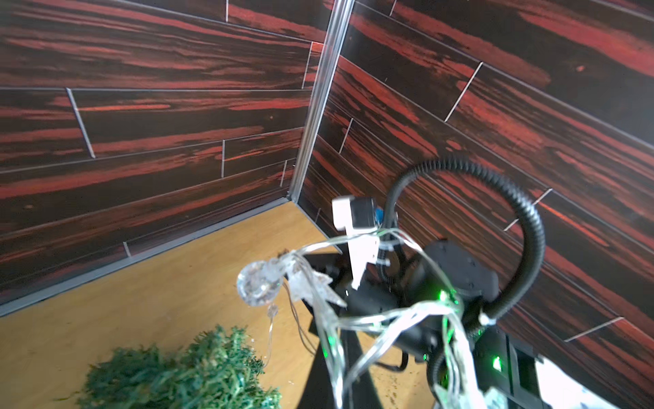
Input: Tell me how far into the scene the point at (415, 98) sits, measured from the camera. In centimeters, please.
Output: It's roughly 51.7 cm from the lens.
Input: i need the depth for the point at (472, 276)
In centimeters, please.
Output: Approximately 20.3 cm.
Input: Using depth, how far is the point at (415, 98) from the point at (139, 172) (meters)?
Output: That's roughly 0.597 m.
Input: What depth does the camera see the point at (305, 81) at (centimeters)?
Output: Somewhere near 62.6 cm.
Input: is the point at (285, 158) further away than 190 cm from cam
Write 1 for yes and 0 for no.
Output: 0
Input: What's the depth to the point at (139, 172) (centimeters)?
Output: Estimated at 45.2 cm.
